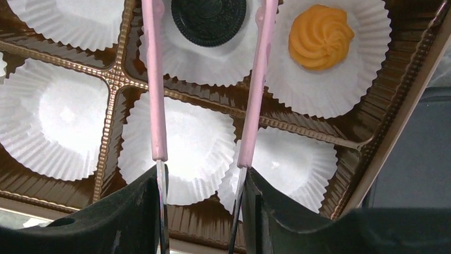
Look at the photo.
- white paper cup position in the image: (58, 127)
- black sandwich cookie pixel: (208, 12)
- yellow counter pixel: No yellow counter in this image
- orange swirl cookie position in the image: (319, 36)
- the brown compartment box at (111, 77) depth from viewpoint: 0.15 metres
